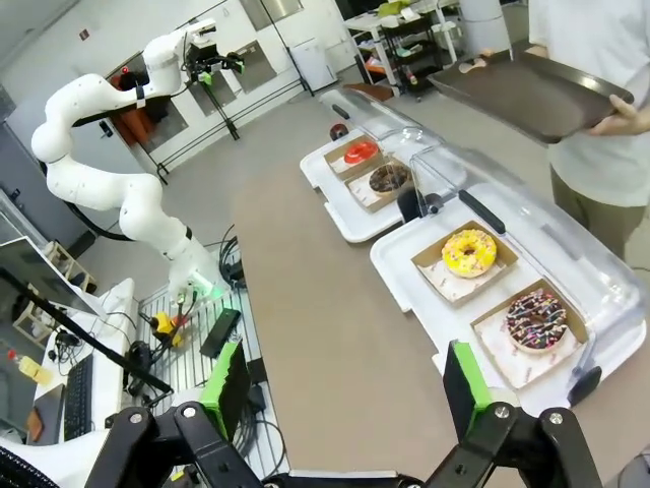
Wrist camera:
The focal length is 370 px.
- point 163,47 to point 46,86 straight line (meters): 3.72
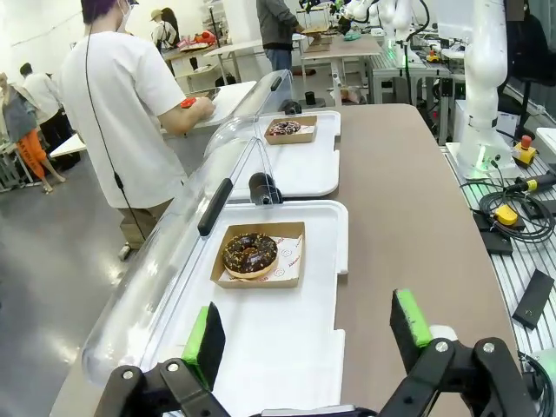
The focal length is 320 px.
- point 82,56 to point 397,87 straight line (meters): 2.75
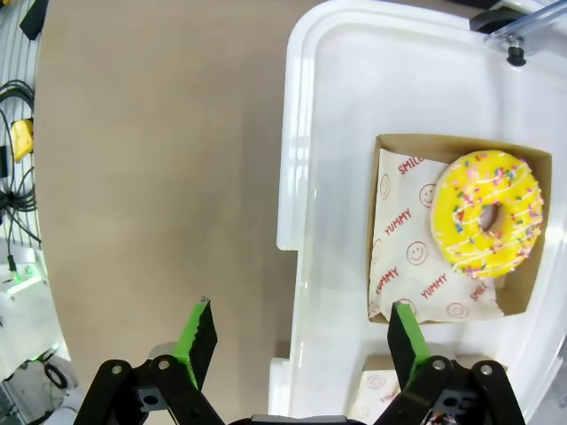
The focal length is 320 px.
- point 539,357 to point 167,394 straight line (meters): 0.35
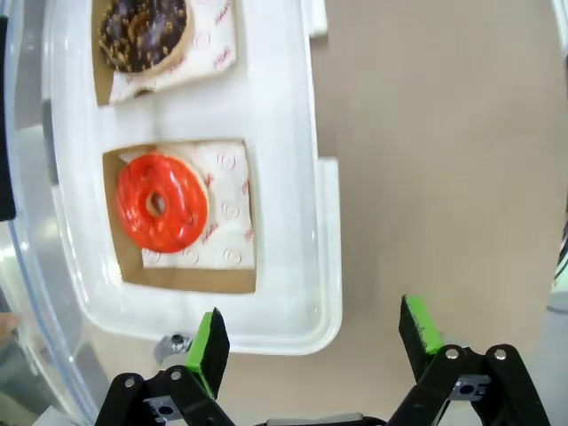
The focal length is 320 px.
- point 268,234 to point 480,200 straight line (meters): 0.20
